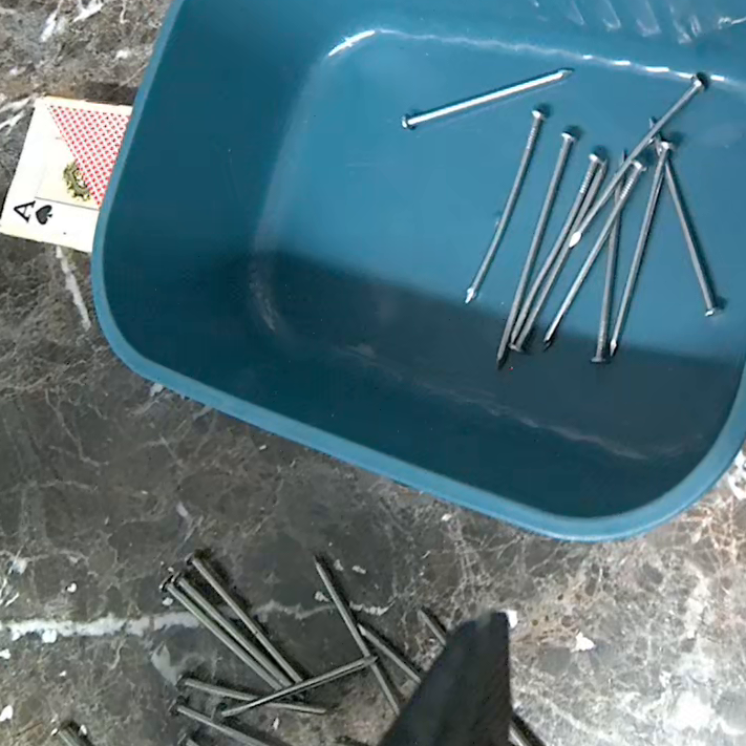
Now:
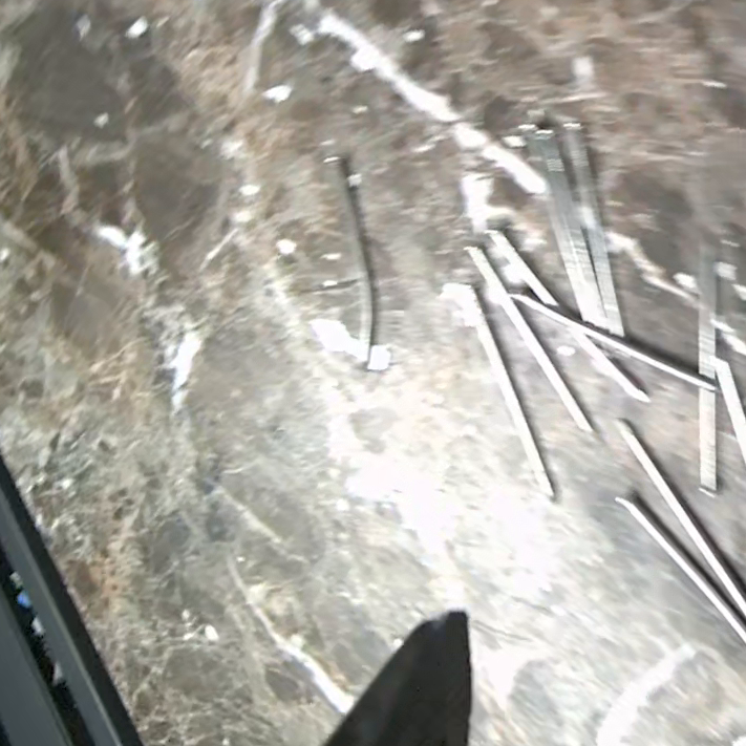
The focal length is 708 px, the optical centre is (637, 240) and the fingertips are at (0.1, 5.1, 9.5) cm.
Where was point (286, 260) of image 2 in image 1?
out of view
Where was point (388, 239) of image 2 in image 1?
out of view
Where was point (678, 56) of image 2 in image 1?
[232, 449]
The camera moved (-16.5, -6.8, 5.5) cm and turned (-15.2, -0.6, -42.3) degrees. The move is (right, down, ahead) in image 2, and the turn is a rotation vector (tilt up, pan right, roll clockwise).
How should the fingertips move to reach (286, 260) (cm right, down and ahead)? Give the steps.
Match in image 1: out of view, so can't triangulate
Depth ≈ 25.6 cm
Right of the camera = (x - centre x) · depth / focal length = (286 - 637) · 25.6 / 708 = -12.7 cm
Down from the camera = (y - centre y) · depth / focal length = (260 - 240) · 25.6 / 708 = 0.7 cm
From the fingertips = (right, down, depth) - fingertips = (-12.7, 0.7, 25.6) - (0.1, 5.1, 9.5) = (-12.8, -4.4, 16.1) cm
Is that point where the fingertips would close? no
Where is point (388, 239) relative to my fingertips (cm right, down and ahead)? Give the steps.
Match in image 1: out of view, so can't triangulate
Depth ≈ 25.0 cm
Right of the camera = (x - centre x) · depth / focal length = (388 - 637) · 25.0 / 708 = -8.8 cm
Down from the camera = (y - centre y) · depth / focal length = (239 - 240) · 25.0 / 708 = 0.0 cm
From the fingertips = (right, down, depth) - fingertips = (-8.8, 0.0, 25.0) - (0.1, 5.1, 9.5) = (-8.9, -5.1, 15.5) cm
Is that point where the fingertips would close? no
